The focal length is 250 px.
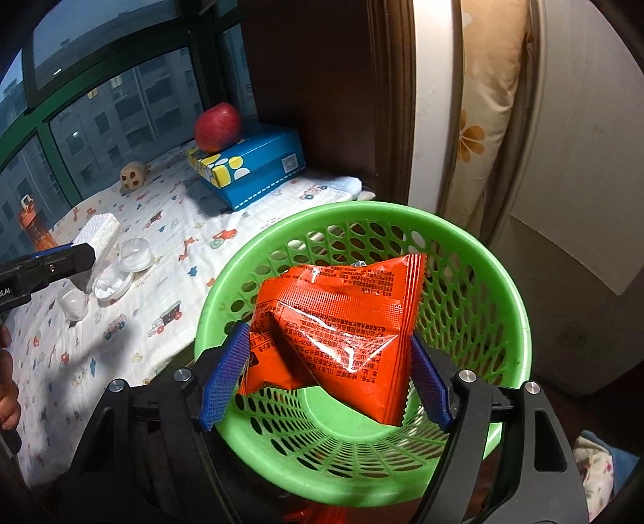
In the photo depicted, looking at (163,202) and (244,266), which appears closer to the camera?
(244,266)

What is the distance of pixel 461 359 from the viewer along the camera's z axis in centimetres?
22.4

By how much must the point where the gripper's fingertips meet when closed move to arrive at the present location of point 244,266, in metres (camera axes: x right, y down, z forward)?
(-0.076, -0.031, 0.095)

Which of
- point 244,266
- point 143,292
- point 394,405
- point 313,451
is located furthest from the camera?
point 143,292

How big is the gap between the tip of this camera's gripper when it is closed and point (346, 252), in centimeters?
17.2

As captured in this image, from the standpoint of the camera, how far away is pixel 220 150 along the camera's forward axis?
0.36 m

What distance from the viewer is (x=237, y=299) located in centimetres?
21.7

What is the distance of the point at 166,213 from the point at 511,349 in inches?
22.49

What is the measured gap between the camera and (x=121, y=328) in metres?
0.25

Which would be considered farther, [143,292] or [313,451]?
[143,292]

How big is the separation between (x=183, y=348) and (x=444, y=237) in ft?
0.96

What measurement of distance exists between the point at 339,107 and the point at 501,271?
0.969 feet

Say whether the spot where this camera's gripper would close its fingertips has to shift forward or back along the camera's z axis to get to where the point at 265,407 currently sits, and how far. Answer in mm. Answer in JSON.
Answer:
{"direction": "forward", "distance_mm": 67}

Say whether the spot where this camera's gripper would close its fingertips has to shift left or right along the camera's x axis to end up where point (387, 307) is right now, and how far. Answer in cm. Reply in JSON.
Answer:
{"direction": "right", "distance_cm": 2.8}

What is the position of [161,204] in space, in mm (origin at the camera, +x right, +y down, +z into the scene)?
(-367, -127, 464)

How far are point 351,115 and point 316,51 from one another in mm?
114

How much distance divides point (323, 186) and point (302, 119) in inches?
5.13

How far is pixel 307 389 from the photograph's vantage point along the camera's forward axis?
1.146 feet

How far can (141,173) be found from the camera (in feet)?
1.84

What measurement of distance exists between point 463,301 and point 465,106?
1.485 feet

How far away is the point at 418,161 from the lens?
1.492 feet

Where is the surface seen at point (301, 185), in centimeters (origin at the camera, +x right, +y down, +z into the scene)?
(-3.8, -12.3, 39.2)

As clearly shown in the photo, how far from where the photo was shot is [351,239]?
0.926ft

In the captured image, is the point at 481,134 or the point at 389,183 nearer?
the point at 389,183

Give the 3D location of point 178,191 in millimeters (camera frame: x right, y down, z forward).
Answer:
(-338, -161, 488)

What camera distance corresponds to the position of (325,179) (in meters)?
0.39

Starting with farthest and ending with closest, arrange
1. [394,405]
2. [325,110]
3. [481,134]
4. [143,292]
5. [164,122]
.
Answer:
[164,122] > [481,134] > [325,110] > [143,292] > [394,405]
